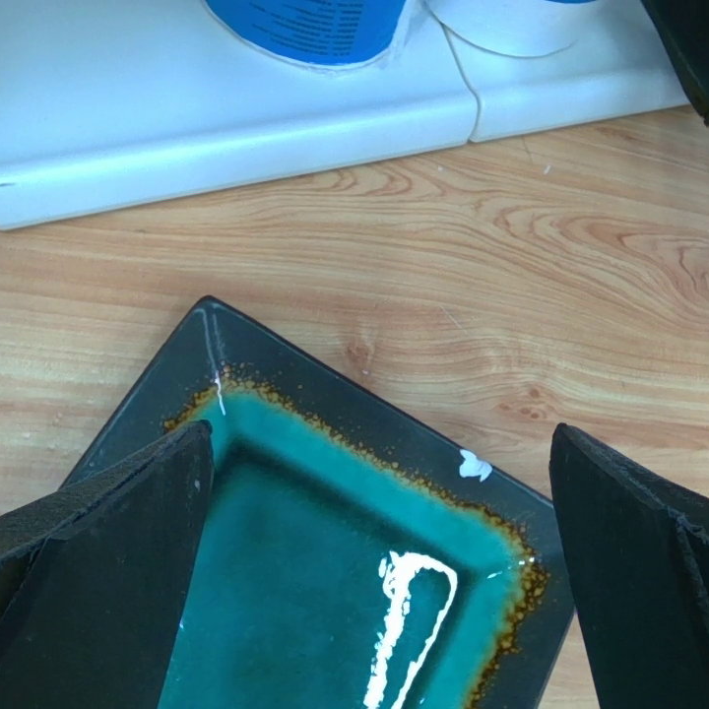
Question: Would the hand remain short of the plate at (337, 592) following a 1 inch forward move along its axis?
Answer: no

Question: Relative to where the hand is now, is the plate at (337, 592) left or right?
Answer: left

